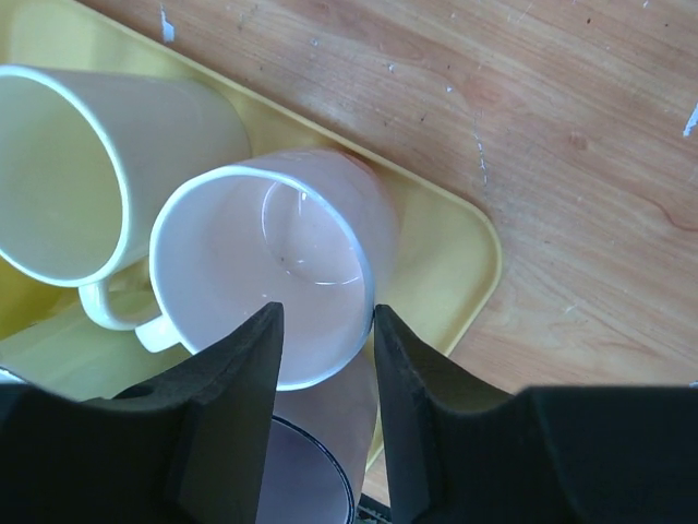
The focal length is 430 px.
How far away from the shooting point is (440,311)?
234mm

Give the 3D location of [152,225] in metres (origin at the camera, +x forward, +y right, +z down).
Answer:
(0.163, -0.075, -0.013)

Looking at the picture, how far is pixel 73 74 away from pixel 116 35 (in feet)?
0.304

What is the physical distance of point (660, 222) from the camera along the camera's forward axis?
0.196 m

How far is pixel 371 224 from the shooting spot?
15.4 centimetres

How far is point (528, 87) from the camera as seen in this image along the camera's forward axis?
190mm

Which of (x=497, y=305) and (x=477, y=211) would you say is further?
(x=497, y=305)

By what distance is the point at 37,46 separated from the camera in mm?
236

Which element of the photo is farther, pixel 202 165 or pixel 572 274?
pixel 572 274

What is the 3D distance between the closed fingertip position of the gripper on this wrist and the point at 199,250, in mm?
68

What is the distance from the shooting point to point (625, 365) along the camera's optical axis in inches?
8.78

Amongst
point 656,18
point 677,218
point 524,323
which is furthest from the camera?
point 524,323

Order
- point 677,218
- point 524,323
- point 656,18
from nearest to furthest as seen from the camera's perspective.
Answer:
point 656,18
point 677,218
point 524,323

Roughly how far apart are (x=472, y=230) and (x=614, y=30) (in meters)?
0.102

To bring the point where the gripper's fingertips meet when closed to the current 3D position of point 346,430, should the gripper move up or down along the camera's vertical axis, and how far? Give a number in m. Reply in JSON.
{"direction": "down", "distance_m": 0.059}

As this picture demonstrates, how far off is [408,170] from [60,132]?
0.536 ft

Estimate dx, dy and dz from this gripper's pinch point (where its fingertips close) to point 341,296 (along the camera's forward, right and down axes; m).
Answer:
(0.077, 0.004, 0.000)

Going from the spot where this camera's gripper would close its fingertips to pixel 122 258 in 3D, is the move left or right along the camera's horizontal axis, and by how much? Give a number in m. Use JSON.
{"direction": "left", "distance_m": 0.078}

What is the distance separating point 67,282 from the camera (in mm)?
166

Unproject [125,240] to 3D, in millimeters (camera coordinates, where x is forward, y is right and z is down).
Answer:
(155, -81, -7)

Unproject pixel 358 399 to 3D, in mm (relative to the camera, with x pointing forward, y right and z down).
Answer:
(219, 6, 72)

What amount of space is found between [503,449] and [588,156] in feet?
0.636

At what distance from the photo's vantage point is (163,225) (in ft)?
0.504

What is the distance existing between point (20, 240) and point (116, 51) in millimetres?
118

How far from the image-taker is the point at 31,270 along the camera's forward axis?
0.554 ft

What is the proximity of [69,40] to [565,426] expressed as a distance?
29.3cm

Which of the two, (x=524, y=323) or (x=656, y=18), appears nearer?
(x=656, y=18)
